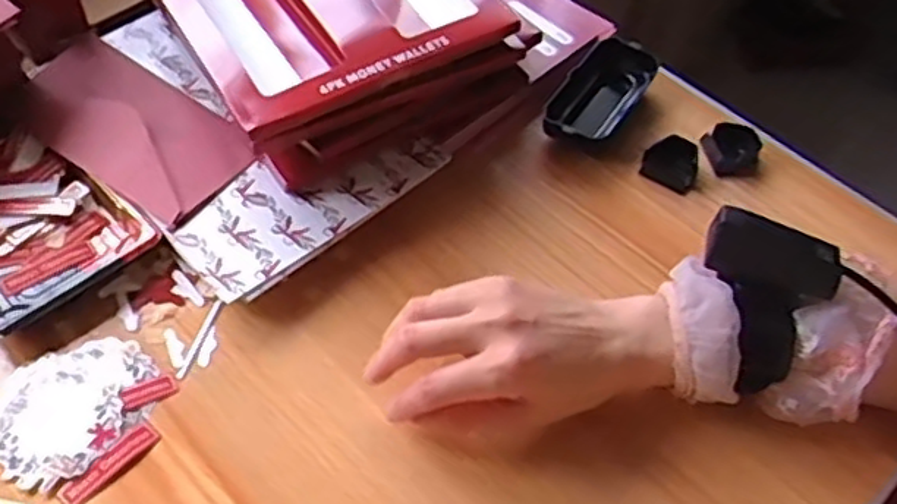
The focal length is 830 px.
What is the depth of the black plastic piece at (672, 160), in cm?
59.9
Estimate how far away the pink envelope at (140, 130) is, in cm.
57.4
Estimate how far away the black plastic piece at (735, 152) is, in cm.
61.0
